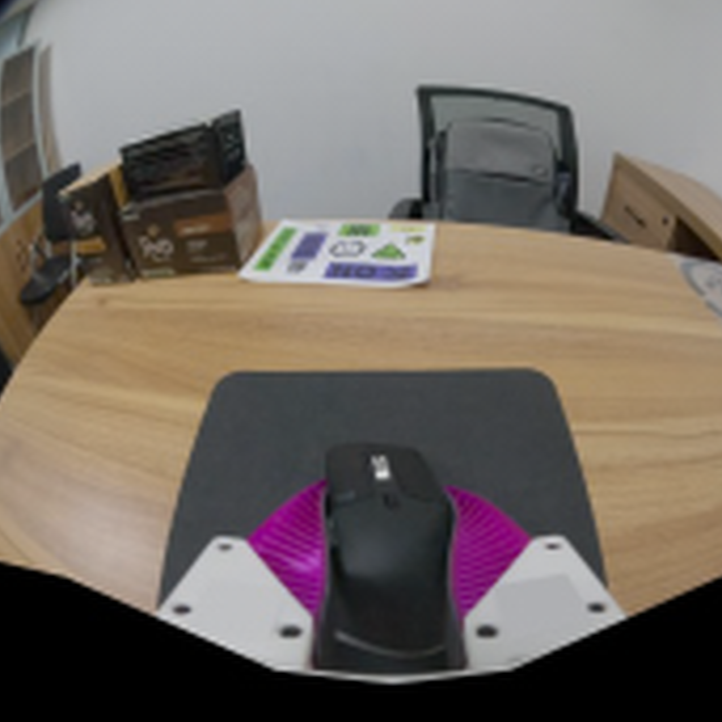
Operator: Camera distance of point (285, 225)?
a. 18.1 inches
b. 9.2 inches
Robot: a. 18.1 inches
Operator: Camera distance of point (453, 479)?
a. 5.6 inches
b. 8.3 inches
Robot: b. 8.3 inches
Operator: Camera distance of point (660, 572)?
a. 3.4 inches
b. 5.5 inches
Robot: b. 5.5 inches
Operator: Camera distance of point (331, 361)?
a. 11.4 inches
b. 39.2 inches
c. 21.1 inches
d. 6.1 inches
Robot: a. 11.4 inches
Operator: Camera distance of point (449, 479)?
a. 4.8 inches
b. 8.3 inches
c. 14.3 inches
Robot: b. 8.3 inches
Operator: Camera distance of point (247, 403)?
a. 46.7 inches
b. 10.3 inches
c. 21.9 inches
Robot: b. 10.3 inches
